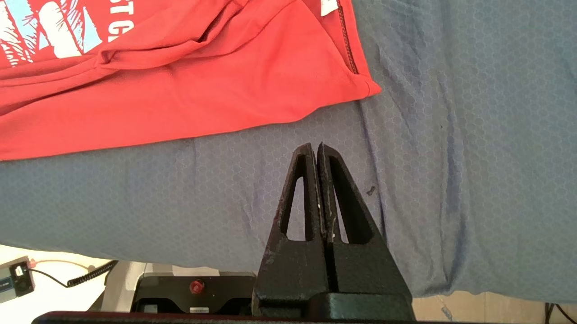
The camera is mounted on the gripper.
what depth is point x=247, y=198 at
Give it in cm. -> 27.1 centimetres from the camera.
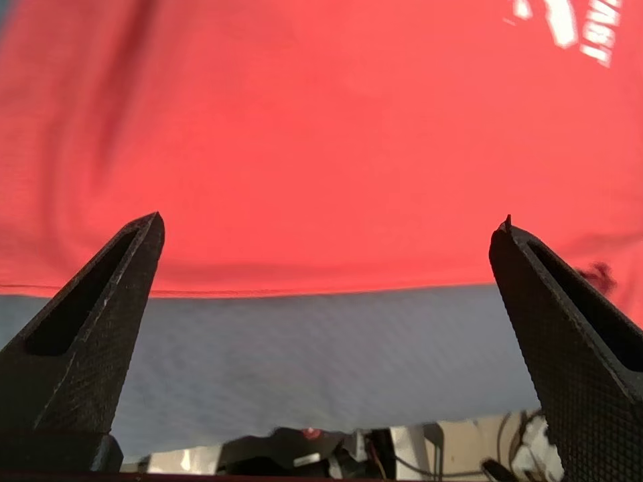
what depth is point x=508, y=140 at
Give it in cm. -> 28.1 centimetres from the camera.
